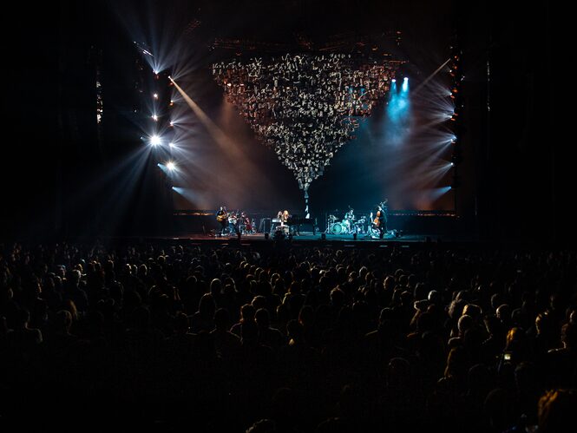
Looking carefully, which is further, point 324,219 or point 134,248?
point 324,219

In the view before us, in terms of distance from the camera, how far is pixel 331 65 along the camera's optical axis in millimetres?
24341

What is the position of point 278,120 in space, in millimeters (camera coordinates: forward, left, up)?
(26298, 520, 4825)

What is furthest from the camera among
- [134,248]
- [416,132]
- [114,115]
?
[416,132]

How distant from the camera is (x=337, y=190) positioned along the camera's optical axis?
29.0 meters

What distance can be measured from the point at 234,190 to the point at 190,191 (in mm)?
2511

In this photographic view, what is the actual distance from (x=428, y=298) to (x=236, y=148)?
23424mm

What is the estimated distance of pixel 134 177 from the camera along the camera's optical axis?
975 inches

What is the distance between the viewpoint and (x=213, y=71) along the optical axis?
87.4 feet

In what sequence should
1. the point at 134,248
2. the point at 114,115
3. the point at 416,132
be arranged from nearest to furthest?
the point at 134,248 < the point at 114,115 < the point at 416,132

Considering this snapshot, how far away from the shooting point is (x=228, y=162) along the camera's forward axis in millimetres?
29645

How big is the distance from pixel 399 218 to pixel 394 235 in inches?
111

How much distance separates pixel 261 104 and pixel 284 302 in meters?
20.7

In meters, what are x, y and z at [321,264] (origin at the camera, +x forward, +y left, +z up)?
(12.24, -0.77, -1.12)

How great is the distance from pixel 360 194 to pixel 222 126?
8.56 m

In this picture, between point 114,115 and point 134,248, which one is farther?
point 114,115

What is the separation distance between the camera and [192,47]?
25.7 m

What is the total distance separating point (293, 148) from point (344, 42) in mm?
5932

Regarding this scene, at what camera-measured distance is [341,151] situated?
28.7 m

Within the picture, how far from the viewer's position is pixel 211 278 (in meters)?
9.41

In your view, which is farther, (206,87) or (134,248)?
(206,87)

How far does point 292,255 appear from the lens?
1351 cm

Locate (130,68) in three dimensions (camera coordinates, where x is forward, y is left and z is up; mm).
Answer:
(23358, 6933, 6521)
